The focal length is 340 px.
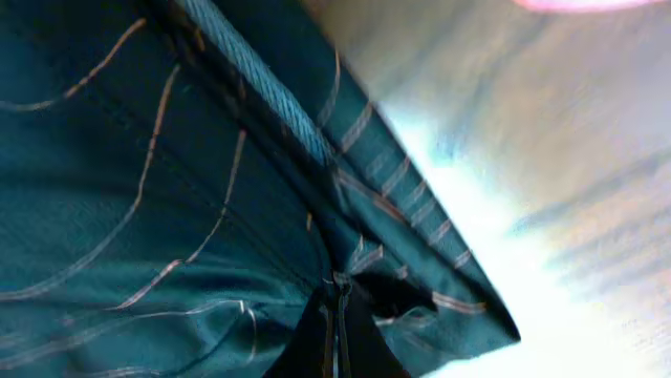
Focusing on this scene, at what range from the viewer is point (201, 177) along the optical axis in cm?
8.6

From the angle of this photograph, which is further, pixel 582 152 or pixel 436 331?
pixel 436 331

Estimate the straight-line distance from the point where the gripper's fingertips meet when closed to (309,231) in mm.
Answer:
23

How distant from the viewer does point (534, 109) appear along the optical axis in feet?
0.29

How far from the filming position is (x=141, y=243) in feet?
0.30

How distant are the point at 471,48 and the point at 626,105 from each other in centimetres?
4.9

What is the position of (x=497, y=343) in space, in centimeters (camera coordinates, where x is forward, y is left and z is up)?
(12.3, -6.0, -5.7)

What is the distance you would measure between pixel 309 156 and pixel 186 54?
0.04 m

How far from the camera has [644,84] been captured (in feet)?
0.29

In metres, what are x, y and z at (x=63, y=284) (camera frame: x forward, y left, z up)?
(0.096, 0.077, -0.027)

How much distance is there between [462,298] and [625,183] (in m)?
0.06

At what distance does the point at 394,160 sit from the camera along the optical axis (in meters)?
0.09

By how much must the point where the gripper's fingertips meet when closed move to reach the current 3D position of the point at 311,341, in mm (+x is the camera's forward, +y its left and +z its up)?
(-31, 4, 6)

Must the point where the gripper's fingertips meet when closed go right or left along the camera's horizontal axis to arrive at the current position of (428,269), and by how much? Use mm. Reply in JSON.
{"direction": "right", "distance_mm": 31}

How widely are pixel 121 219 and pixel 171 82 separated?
0.04m

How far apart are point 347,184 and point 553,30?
0.06m

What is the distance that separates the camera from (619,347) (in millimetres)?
150

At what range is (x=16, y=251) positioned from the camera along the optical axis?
89mm

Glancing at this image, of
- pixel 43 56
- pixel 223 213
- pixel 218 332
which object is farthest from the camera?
pixel 218 332

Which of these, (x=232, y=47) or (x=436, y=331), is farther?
(x=436, y=331)

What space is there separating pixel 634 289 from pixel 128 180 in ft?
0.59

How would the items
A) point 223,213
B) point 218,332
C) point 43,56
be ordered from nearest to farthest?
point 43,56
point 223,213
point 218,332

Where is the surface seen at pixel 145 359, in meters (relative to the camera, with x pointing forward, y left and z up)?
(0.118, 0.065, -0.060)

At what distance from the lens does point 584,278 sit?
4.88 inches

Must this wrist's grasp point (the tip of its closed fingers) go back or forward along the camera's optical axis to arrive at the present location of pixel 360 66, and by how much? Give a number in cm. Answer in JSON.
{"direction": "back", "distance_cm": 1.7}

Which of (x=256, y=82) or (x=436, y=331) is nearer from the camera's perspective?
(x=256, y=82)

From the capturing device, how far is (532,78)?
8.3 centimetres
